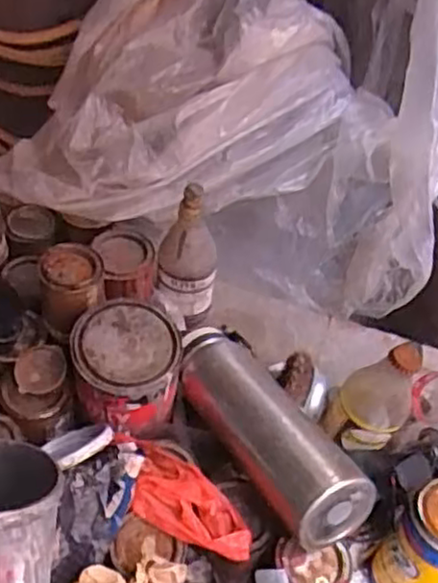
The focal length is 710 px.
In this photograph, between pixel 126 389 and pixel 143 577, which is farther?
pixel 126 389

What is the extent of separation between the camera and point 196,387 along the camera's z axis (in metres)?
0.71

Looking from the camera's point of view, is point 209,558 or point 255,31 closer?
point 209,558

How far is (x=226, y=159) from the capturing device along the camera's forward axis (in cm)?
85.0

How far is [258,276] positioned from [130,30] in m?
0.35

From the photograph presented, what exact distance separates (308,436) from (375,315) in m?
0.37

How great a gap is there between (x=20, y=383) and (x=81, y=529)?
0.17 m

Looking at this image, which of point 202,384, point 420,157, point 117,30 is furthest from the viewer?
point 117,30

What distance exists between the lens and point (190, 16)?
0.87 metres

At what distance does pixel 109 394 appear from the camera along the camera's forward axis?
659 millimetres

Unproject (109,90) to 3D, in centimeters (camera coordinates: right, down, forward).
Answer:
(-13.0, -23.6, 84.3)

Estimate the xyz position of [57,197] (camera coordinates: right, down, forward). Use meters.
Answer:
(-0.186, -0.108, 0.809)

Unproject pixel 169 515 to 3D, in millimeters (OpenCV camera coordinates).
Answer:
(-44, 197, 619)

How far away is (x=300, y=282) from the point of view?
0.96m

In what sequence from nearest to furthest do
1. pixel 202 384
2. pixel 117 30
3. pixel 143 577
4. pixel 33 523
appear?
pixel 33 523 → pixel 143 577 → pixel 202 384 → pixel 117 30

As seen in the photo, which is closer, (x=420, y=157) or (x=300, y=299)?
(x=420, y=157)

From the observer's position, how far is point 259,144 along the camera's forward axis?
86.2cm

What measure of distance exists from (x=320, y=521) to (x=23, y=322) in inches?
14.73

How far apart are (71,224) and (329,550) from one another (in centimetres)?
45.7

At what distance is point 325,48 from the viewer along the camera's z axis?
0.90m

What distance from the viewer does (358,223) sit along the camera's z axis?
35.32 inches

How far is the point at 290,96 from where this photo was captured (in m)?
0.87

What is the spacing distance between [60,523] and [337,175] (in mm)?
533
